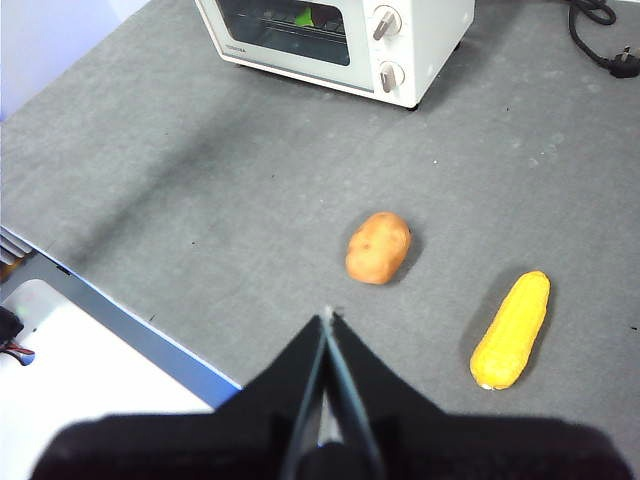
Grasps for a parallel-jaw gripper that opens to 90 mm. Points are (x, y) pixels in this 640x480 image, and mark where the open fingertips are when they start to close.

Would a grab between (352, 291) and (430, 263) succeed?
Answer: No

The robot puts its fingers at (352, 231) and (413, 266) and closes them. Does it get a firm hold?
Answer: Yes

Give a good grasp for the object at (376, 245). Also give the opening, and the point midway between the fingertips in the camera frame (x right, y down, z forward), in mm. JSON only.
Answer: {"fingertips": [[346, 242], [415, 259]], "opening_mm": 83, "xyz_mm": [59, 14, 512]}

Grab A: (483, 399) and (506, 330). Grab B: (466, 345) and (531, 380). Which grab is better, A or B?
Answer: B

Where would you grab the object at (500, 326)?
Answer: [[484, 316], [544, 348]]

